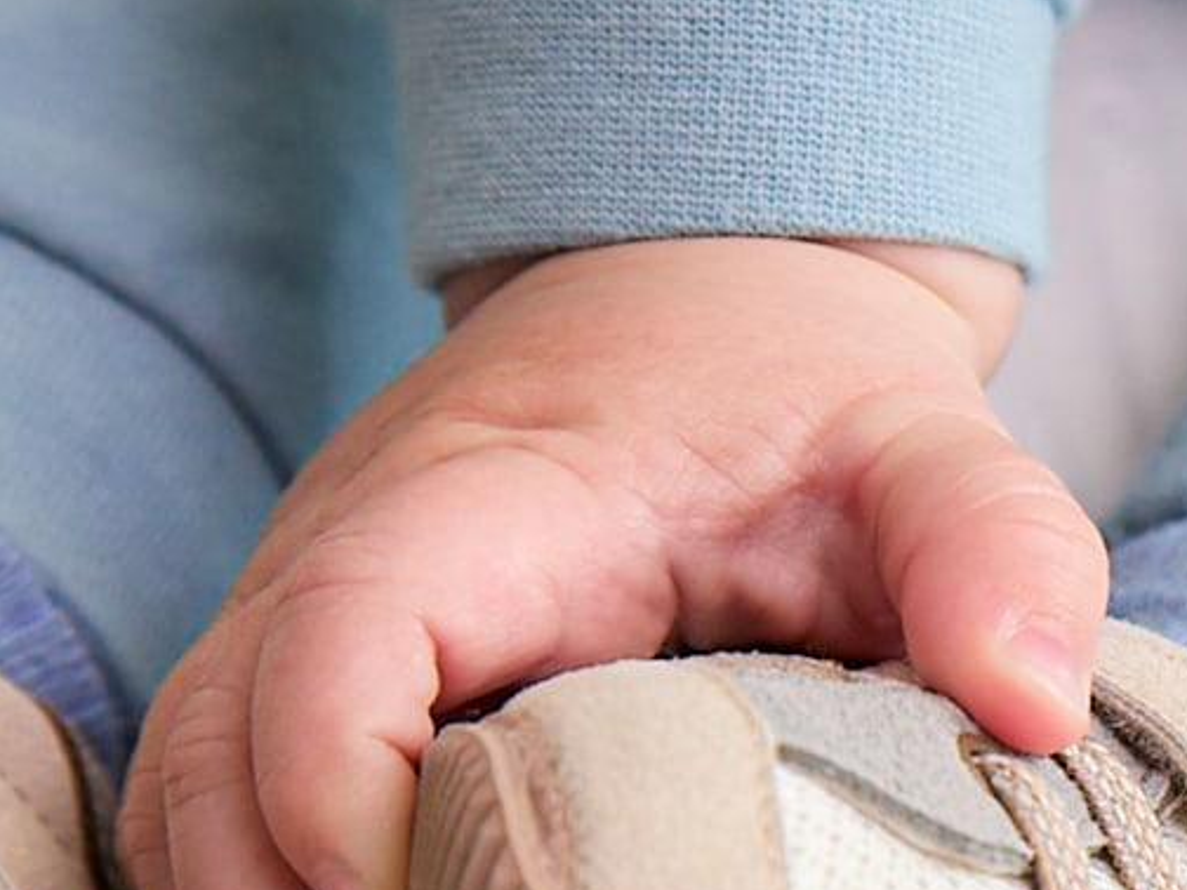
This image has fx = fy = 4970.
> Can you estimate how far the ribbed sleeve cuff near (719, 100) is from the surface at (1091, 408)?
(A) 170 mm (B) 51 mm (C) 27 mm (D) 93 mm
(D)
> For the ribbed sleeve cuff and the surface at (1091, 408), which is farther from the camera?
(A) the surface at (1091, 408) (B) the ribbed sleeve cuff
(A)
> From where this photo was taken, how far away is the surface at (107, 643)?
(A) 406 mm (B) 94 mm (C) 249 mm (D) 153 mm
(A)
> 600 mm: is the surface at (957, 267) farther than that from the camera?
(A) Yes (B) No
(B)
